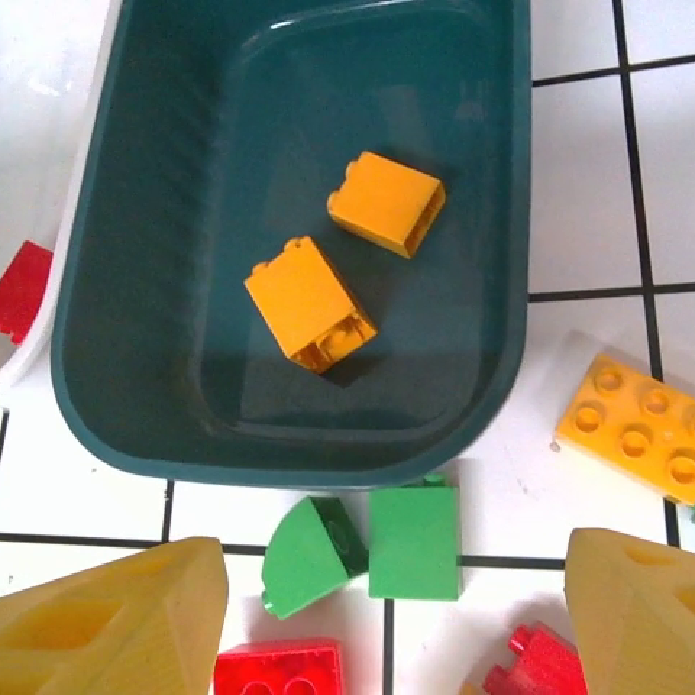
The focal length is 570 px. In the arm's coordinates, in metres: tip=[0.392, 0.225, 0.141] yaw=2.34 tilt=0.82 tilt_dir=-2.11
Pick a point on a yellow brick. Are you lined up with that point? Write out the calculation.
Yellow brick: at (627, 419)
Where the gripper would land if it went straight down: (485, 551)
Error right in the image ≈ 0.052 m
Error up in the image ≈ 0.041 m
Image right, in the arm's axes = (cos(yaw), sin(yaw)) = (cos(2.34), sin(2.34)) = (-0.696, 0.718)
Image up, in the arm's axes = (-sin(yaw), cos(yaw)) = (-0.718, -0.696)
Move = error right × image right + error up × image up = 0.052 × (-0.696, 0.718) + 0.041 × (-0.718, -0.696) = (-0.066, 0.009) m
Target = tip + move = (0.392, 0.225) + (-0.066, 0.009) = (0.326, 0.234) m
Length of the move = √((-0.066)² + 0.009²) = 0.067 m
Lined up (within 0.02 m)? 0.067 ≥ 0.02, so no
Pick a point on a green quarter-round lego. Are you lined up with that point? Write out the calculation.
Green quarter-round lego: at (314, 553)
Where the gripper would land if it went straight down: (485, 551)
Error right in the image ≈ -0.054 m
Error up in the image ≈ 0.000 m
Image right, in the arm's axes = (cos(yaw), sin(yaw)) = (cos(2.34), sin(2.34)) = (-0.696, 0.718)
Image up, in the arm's axes = (-sin(yaw), cos(yaw)) = (-0.718, -0.696)
Move = error right × image right + error up × image up = -0.054 × (-0.696, 0.718) + 0.000 × (-0.718, -0.696) = (0.038, -0.039) m
Target = tip + move = (0.392, 0.225) + (0.038, -0.039) = (0.430, 0.186) m
Length of the move = √(0.038² + (-0.039)²) = 0.054 m
Lined up (within 0.02 m)? 0.054 ≥ 0.02, so no
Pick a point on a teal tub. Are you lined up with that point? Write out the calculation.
Teal tub: at (241, 104)
Where the gripper would land if it went straight down: (485, 551)
Error right in the image ≈ -0.104 m
Error up in the image ≈ 0.213 m
Image right, in the arm's axes = (cos(yaw), sin(yaw)) = (cos(2.34), sin(2.34)) = (-0.696, 0.718)
Image up, in the arm's axes = (-sin(yaw), cos(yaw)) = (-0.718, -0.696)
Move = error right × image right + error up × image up = -0.104 × (-0.696, 0.718) + 0.213 × (-0.718, -0.696) = (-0.081, -0.223) m
Target = tip + move = (0.392, 0.225) + (-0.081, -0.223) = (0.311, 0.002) m
Length of the move = √((-0.081)² + (-0.223)²) = 0.237 m
Lined up (within 0.02 m)? 0.237 ≥ 0.02, so no
